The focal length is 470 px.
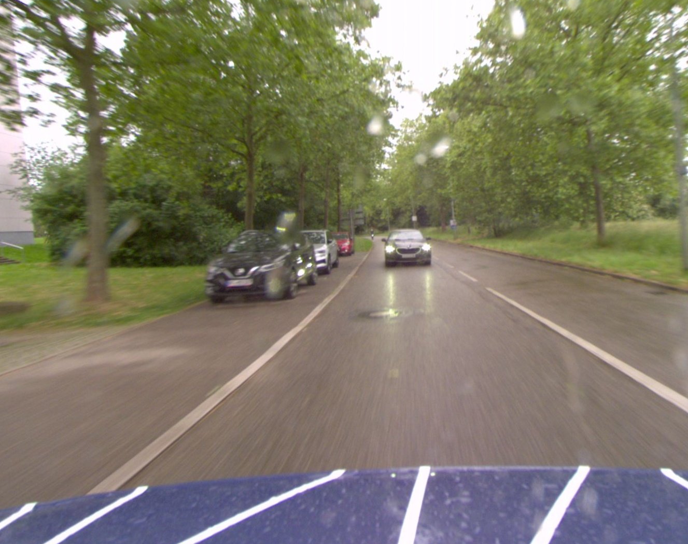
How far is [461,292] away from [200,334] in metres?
6.07

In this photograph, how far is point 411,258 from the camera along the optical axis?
18405 millimetres

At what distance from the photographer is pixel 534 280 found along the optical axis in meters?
12.5

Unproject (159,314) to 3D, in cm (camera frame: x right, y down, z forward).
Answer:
(-357, 80, 1053)

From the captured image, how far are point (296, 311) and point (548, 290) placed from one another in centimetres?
589

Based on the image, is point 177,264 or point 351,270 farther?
point 177,264

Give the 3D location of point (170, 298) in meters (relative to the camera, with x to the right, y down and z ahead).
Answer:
(-4.09, 0.60, 12.75)

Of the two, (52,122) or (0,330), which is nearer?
(0,330)

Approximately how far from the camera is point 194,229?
79.2ft

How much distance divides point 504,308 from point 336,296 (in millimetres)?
4285

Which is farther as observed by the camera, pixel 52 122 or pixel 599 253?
pixel 599 253

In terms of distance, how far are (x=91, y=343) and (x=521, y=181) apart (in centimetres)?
2554

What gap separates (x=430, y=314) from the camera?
8.88m

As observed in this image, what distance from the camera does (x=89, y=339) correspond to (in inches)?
348

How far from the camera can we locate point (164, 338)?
824 centimetres

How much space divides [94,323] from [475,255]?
17034 mm

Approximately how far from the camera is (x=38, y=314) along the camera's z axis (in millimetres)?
11387

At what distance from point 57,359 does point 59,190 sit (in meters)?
17.7

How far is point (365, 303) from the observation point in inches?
421

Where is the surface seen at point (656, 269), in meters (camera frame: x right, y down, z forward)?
(8.45, -0.01, 11.47)

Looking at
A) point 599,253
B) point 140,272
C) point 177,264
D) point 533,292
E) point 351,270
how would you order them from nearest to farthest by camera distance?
point 533,292 < point 599,253 < point 351,270 < point 140,272 < point 177,264

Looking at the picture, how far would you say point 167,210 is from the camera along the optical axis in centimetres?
2262

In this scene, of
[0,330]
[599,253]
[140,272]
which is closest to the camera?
[0,330]
